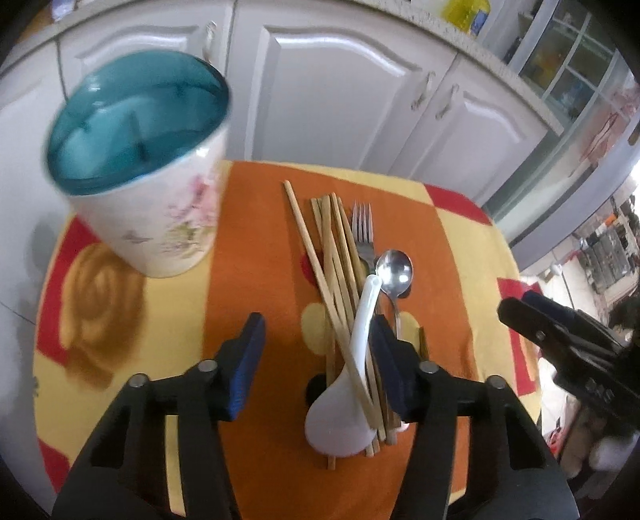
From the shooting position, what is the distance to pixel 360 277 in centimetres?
21.2

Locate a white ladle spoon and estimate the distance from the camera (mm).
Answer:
(344, 404), 141 mm

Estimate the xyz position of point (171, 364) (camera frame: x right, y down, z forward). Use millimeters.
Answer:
(-103, 73, 142)

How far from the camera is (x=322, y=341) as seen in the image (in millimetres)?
181

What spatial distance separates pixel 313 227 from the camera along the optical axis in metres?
0.231

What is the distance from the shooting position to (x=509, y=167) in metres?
0.585

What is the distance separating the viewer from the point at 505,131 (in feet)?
1.529

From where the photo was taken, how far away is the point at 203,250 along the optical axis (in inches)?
7.19

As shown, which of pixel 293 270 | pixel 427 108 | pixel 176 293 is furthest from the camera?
pixel 427 108

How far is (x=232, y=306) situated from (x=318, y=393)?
9.1cm

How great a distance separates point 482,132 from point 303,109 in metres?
0.477

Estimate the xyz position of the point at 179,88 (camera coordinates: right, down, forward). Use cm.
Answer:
(-9.8, -12.4, 12.3)

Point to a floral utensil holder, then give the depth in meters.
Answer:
(152, 168), 0.083 meters

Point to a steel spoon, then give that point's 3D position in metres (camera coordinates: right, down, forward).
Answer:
(394, 272), at (0.068, 0.009, 0.208)

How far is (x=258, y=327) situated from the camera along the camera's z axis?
0.106 m

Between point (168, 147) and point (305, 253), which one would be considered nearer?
point (168, 147)

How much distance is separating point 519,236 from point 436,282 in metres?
0.996

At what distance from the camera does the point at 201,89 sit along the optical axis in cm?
12.0

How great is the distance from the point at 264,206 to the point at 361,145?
43.1 cm

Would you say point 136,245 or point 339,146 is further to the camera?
point 339,146

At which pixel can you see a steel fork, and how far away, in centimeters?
[362, 228], 24.2 centimeters
